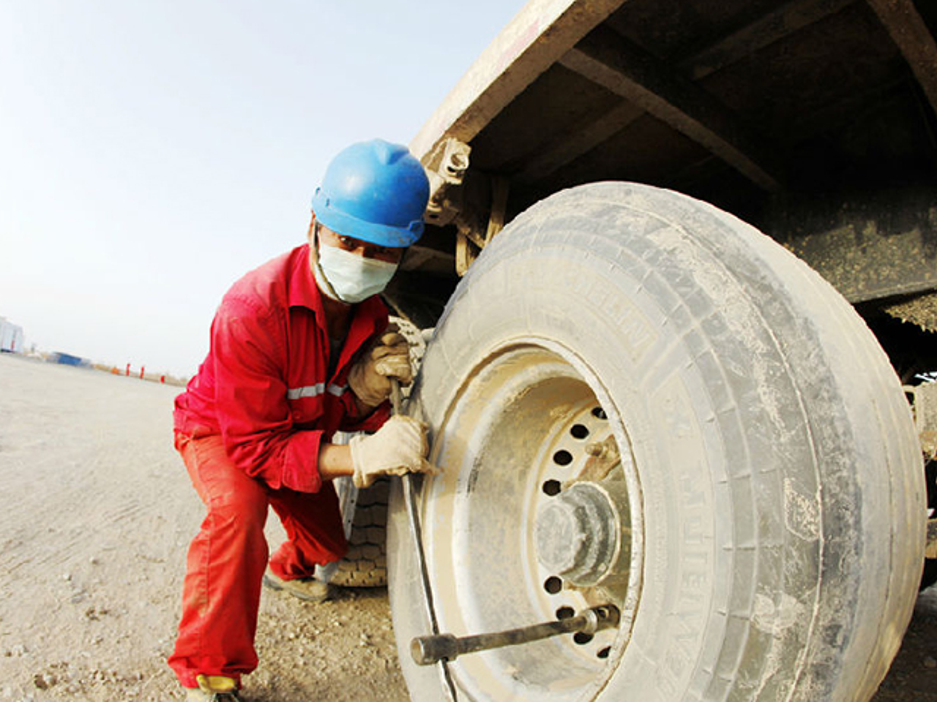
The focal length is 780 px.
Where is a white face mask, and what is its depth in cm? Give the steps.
Pixel: (352, 274)
Endpoints: (316, 263), (388, 281)
Apparent size = sqrt((388 - 316)^2 + (281 - 263)^2) = 74 px
Real size: about 18.1 cm
Depth = focal length * real size / apparent size = 780 * 18.1 / 74 = 190.8 cm
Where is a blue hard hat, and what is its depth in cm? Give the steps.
Pixel: (374, 193)
Endpoints: (316, 189), (428, 199)
Apparent size = sqrt((428 - 316)^2 + (199 - 189)^2) = 112 px
Real size: about 26.2 cm
Depth = focal length * real size / apparent size = 780 * 26.2 / 112 = 182.5 cm
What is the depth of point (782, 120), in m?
1.804
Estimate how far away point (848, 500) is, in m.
1.004
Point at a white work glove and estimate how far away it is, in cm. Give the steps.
Pixel: (390, 451)
Endpoints: (353, 465), (425, 439)
Apparent size = sqrt((425 - 353)^2 + (465 - 439)^2) = 77 px
Real size: about 16.2 cm
Depth = focal length * real size / apparent size = 780 * 16.2 / 77 = 164.1 cm
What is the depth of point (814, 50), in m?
1.600
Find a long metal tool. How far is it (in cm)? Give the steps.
Pixel: (511, 635)
Endpoints: (410, 654), (620, 616)
Apparent size = sqrt((620 - 410)^2 + (654 - 616)^2) = 213 px
Real size: about 36.6 cm
Depth = focal length * real size / apparent size = 780 * 36.6 / 213 = 134.0 cm
